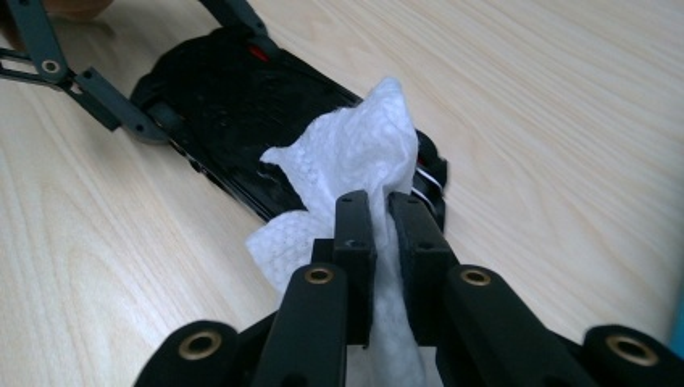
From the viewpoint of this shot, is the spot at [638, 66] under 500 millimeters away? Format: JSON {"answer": true}
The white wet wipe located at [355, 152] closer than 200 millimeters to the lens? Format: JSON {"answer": true}
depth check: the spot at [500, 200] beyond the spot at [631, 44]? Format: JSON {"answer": false}
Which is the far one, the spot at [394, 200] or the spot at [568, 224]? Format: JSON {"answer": "spot at [568, 224]"}
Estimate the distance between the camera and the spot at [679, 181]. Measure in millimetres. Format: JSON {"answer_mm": 180}
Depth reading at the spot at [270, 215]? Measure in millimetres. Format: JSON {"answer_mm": 118}
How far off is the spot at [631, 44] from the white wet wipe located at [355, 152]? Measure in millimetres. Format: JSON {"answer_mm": 268}
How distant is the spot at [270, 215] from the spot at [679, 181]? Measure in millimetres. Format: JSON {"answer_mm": 208}
